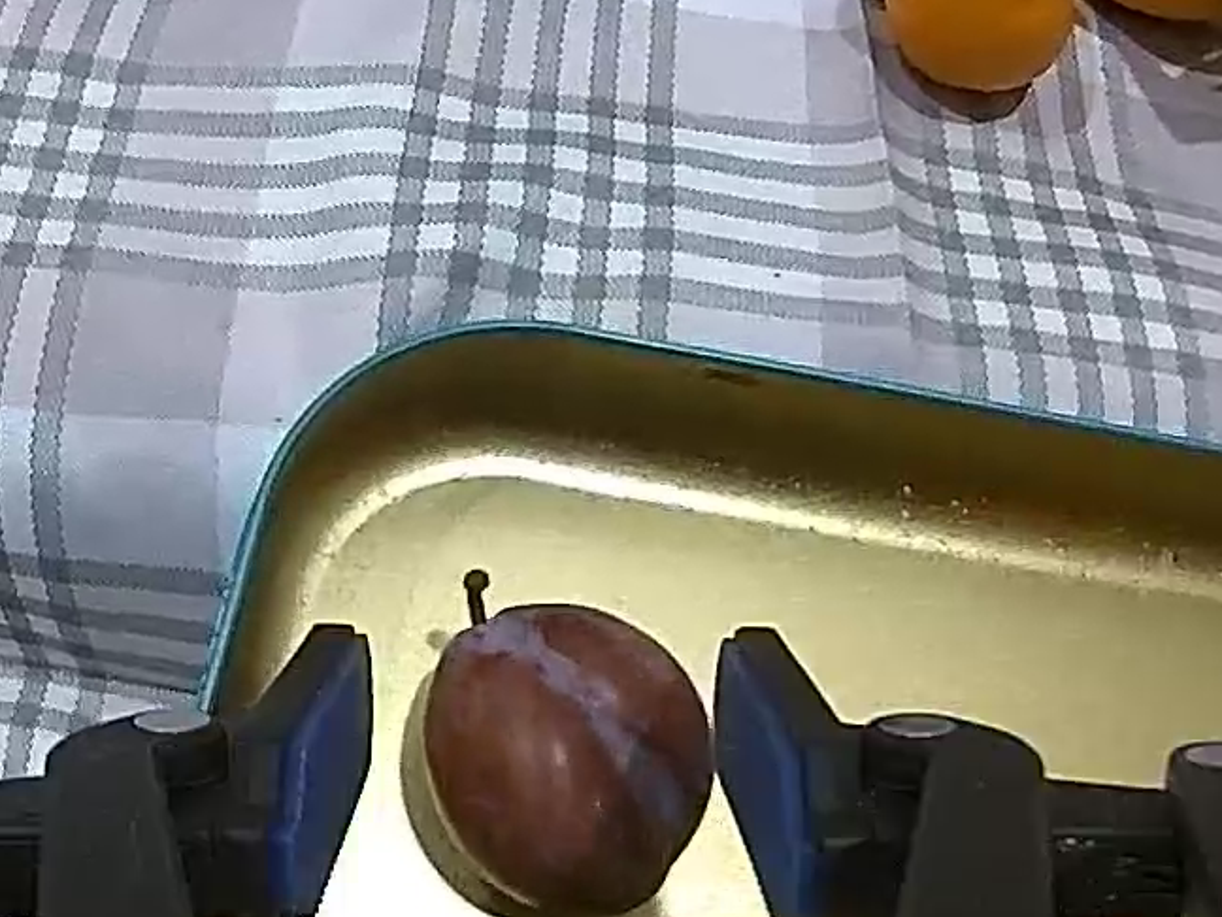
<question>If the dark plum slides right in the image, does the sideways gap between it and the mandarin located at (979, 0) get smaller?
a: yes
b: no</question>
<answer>a</answer>
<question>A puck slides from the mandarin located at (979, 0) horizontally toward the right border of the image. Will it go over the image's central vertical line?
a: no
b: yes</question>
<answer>a</answer>
